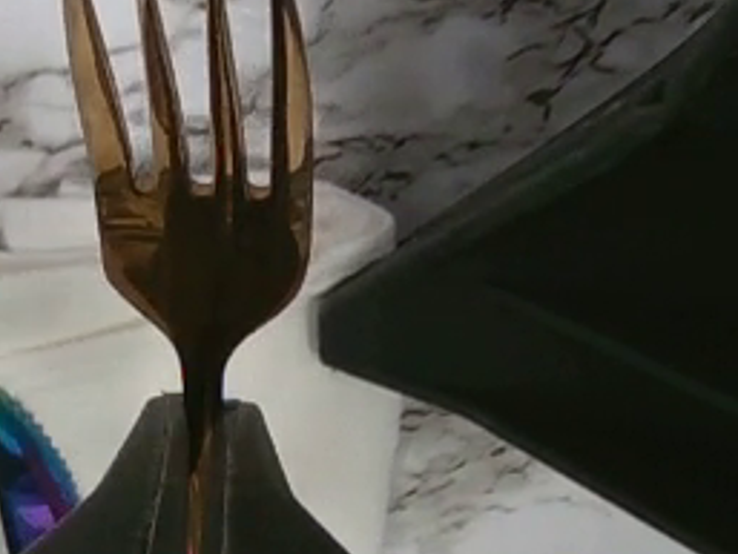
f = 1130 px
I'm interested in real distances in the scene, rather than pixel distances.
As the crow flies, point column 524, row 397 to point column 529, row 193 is three centimetres.
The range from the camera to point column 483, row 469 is twenty-three centimetres.
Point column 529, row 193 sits fifteen centimetres from the camera.
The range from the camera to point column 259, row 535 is ten centimetres.
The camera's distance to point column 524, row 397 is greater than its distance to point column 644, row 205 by three centimetres.
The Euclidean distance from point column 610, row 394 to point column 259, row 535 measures eight centimetres.
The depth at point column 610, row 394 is sixteen centimetres.
